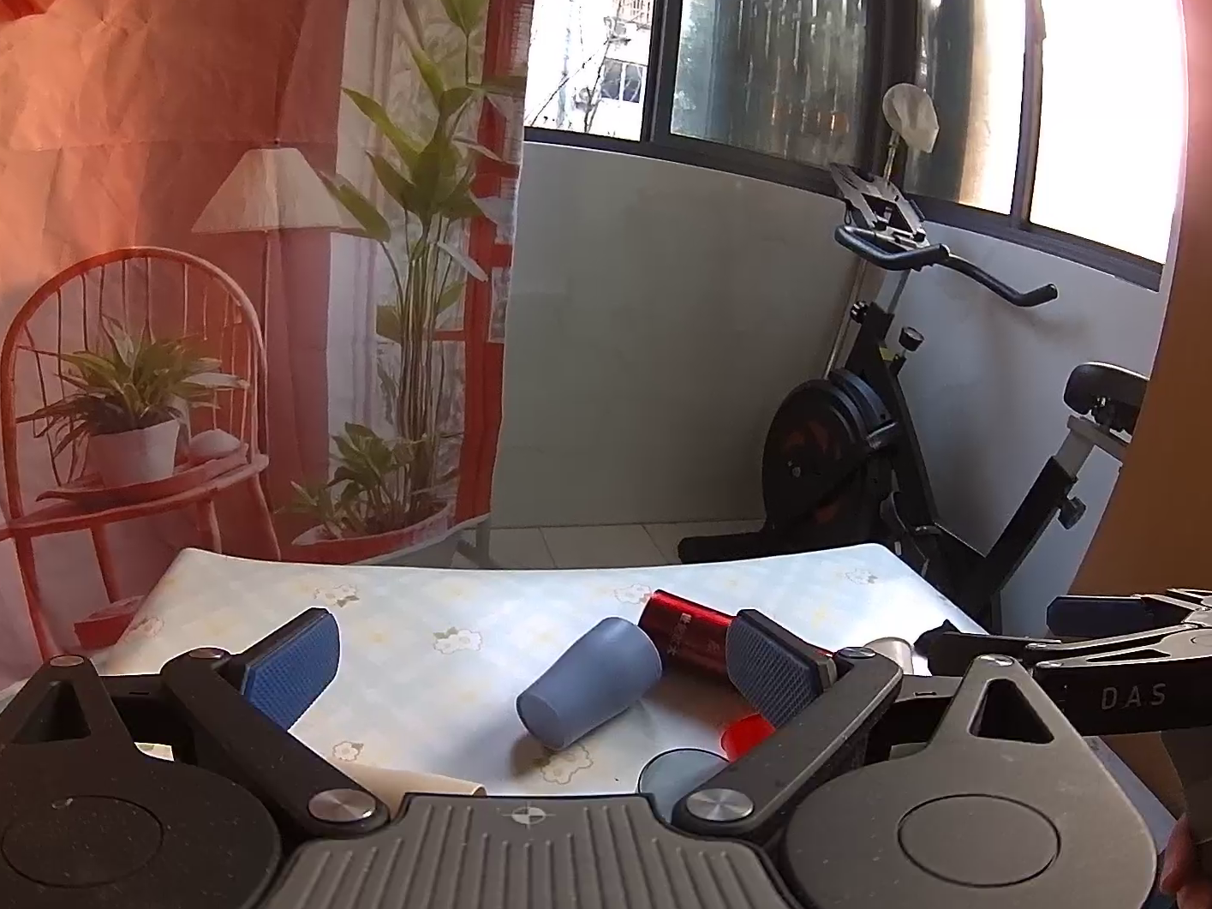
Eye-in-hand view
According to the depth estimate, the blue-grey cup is 0.462 m from the camera.
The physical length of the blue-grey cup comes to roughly 0.117 m.
